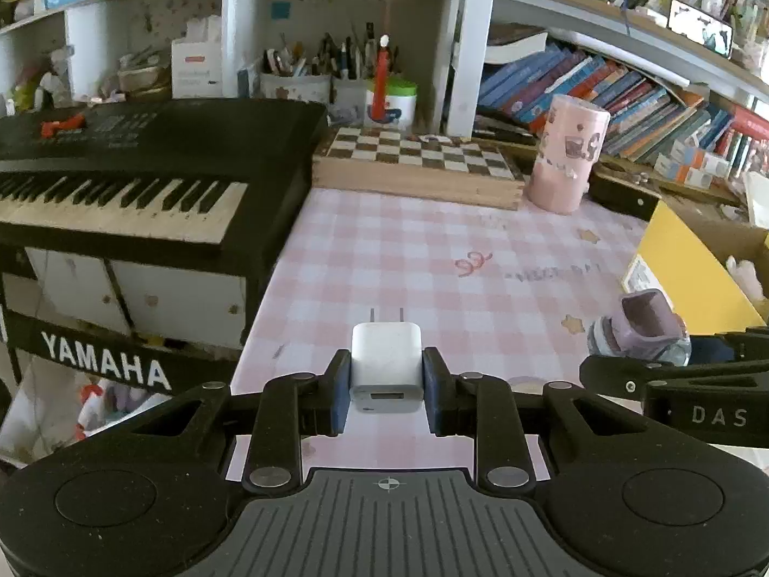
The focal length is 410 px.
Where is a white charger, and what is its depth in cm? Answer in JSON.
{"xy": [387, 364], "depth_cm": 13.5}
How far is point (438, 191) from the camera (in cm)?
53.4
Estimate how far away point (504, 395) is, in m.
0.09
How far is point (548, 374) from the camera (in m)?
0.32
